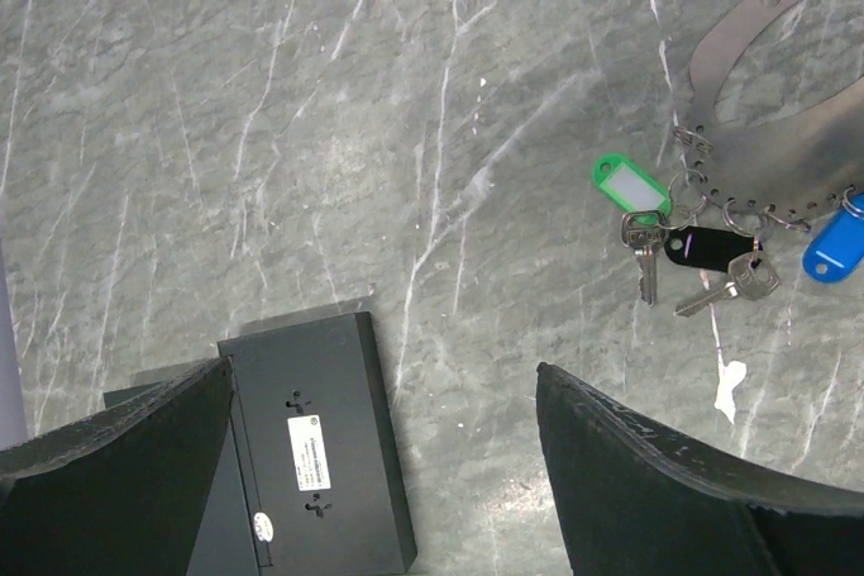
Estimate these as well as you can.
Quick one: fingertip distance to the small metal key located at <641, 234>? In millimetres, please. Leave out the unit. 219
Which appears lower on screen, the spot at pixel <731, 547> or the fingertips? the spot at pixel <731, 547>
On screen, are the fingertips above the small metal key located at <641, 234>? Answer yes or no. no
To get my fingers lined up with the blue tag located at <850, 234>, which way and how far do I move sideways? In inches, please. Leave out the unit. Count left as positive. -9.2
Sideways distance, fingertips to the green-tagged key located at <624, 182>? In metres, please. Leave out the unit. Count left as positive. -0.129
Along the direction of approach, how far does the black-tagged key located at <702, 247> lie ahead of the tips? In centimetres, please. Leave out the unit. 13.3
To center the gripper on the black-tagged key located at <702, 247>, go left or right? right
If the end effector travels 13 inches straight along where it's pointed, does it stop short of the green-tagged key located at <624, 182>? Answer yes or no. no
